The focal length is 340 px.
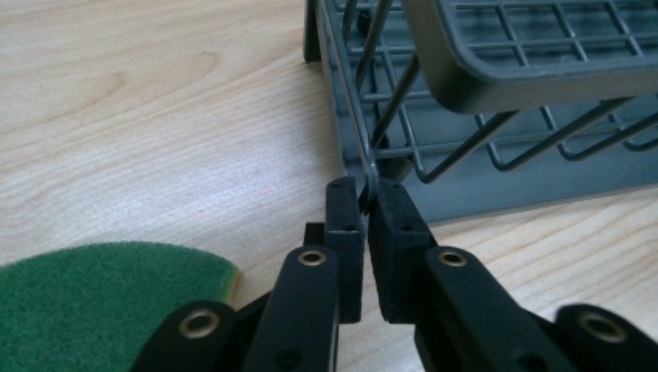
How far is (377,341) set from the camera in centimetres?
12.9

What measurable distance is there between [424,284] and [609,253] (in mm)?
139

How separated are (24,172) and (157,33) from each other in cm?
8.4

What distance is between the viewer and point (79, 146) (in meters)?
0.138

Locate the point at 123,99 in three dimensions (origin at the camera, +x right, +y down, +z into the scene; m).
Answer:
(-0.091, -0.038, 0.147)

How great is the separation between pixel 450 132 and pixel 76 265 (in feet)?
0.454

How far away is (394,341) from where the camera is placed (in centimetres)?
13.0

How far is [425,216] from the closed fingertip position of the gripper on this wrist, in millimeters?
31

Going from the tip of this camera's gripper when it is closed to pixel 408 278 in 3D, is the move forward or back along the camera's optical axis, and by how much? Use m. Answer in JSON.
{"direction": "back", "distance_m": 0.038}

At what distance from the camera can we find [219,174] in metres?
0.142

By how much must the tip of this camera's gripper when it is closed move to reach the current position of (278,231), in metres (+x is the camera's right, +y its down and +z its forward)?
(-0.030, 0.011, 0.024)

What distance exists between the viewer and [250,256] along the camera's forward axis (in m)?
0.133

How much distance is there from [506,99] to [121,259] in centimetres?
10.7

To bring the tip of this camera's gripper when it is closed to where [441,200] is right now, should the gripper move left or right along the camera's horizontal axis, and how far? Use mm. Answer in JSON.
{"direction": "right", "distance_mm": 33}

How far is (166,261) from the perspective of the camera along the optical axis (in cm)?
10.2

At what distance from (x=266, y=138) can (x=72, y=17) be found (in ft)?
0.360

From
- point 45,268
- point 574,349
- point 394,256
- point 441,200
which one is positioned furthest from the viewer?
point 441,200

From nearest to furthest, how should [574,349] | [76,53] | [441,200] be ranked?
[574,349]
[441,200]
[76,53]

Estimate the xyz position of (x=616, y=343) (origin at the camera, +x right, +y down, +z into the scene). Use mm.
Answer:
(43, 23, 50)

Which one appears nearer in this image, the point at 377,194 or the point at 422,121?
the point at 377,194

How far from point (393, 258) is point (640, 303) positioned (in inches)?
5.86

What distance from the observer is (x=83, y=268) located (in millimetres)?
98

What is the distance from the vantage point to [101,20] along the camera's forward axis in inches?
6.26

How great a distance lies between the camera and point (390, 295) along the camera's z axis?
77mm

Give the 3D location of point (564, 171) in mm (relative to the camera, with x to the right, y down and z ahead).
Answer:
(100, -6, 142)

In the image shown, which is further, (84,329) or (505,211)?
(505,211)

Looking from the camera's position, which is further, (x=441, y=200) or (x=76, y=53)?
(x=76, y=53)
